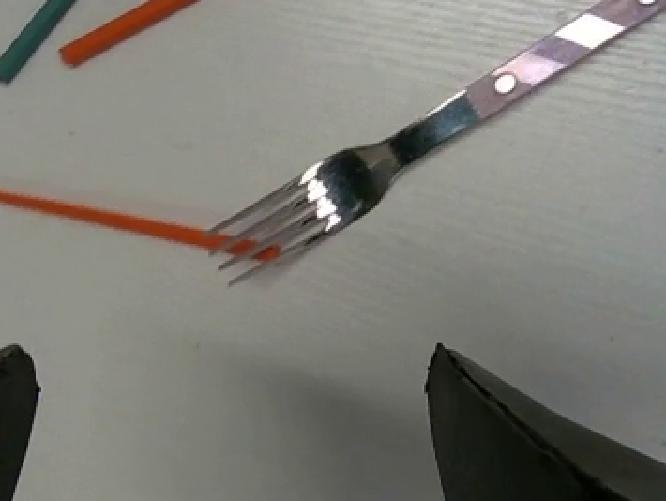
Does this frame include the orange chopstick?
yep

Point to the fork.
(411,141)

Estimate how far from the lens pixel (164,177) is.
27.9 centimetres

